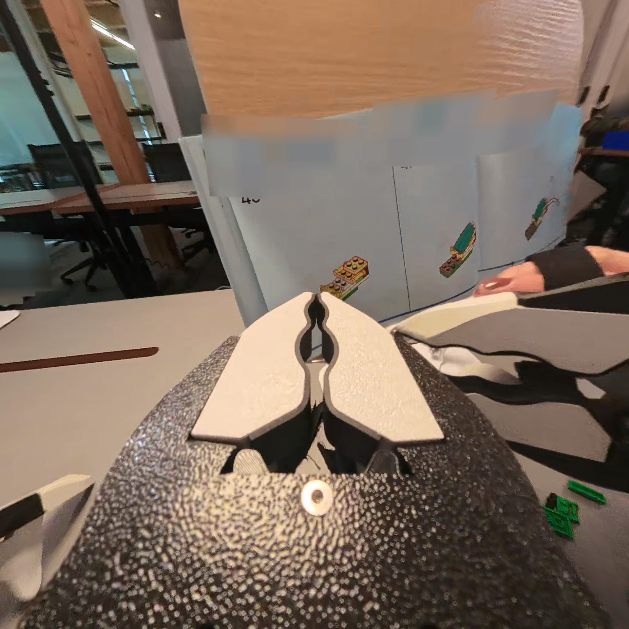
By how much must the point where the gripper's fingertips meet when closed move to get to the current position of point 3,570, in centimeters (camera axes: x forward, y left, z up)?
(1.5, 18.8, -16.4)

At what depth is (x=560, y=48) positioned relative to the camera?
223 mm

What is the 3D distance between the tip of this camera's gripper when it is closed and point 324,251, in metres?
0.030

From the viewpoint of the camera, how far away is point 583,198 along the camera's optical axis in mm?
2162

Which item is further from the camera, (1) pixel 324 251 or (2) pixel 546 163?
(2) pixel 546 163

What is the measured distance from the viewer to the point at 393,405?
0.236 feet

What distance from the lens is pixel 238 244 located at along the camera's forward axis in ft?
0.456

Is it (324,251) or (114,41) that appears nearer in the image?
(324,251)

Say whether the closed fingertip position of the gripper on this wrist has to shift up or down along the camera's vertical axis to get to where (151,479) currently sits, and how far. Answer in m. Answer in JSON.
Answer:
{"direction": "down", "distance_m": 0.044}

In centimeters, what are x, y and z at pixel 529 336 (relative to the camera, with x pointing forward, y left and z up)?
(11.2, -9.2, -1.0)

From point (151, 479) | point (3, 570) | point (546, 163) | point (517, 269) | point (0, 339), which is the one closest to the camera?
point (151, 479)

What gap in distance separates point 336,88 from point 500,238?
169mm

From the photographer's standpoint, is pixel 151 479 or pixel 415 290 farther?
pixel 415 290

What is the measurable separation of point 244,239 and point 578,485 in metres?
0.355

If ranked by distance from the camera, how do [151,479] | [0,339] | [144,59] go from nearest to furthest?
[151,479], [0,339], [144,59]

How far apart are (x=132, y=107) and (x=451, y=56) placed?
13.708ft

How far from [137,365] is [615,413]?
17.11 inches

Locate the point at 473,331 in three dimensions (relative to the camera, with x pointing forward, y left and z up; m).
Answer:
(0.122, -0.074, -0.008)

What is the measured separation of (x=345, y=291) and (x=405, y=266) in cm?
4.7

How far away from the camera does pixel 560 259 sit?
0.408 feet

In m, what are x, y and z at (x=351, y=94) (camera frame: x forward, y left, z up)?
(0.151, -0.021, 0.126)

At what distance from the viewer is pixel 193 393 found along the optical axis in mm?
74

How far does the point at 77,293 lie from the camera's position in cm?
220.4

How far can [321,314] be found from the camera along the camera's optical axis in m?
0.116

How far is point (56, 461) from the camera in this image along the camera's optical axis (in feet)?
0.813

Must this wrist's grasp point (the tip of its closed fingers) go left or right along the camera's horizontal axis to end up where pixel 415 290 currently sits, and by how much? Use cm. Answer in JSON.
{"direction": "right", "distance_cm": 7.0}

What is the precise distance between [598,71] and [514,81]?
4866mm
